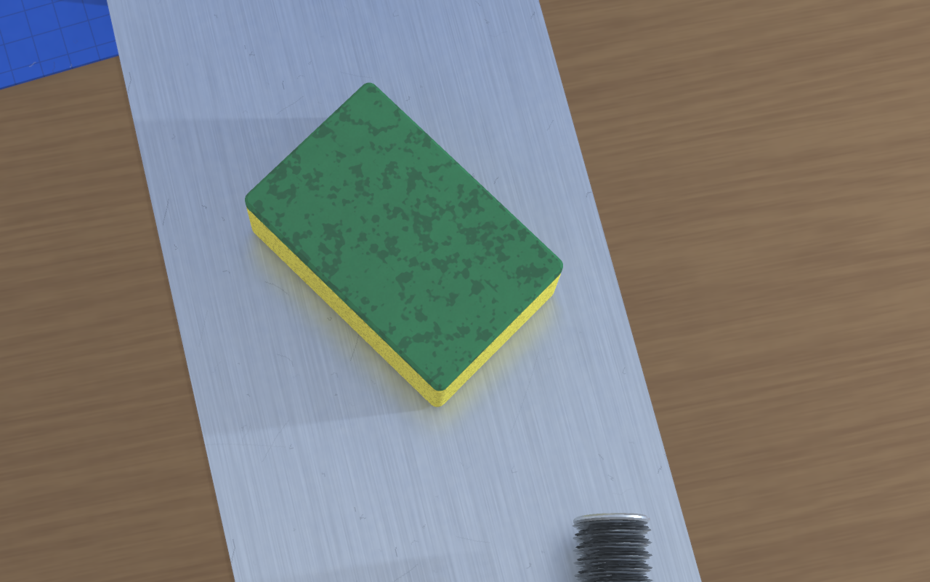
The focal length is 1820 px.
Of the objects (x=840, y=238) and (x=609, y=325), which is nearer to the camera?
(x=609, y=325)

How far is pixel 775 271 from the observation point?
906 millimetres

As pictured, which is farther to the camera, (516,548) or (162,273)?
(162,273)

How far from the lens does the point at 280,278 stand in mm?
639

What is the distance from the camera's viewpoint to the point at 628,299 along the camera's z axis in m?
0.899

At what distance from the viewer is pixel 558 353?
637 millimetres

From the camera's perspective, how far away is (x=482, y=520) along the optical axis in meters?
0.621

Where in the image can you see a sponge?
[403,244]

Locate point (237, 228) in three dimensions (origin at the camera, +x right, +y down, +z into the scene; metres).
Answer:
(-0.080, -0.022, 0.643)

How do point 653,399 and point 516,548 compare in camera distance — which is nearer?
point 516,548

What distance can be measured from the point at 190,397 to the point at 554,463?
0.299 metres

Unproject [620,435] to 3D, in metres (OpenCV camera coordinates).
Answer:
(0.054, 0.050, 0.630)

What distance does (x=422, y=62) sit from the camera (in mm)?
661

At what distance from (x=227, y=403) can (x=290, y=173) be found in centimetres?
8.3

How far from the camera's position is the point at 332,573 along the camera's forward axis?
2.017 ft

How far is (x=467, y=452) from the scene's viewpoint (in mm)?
627

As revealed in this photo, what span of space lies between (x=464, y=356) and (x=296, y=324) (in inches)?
2.75

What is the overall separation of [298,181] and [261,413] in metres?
0.082
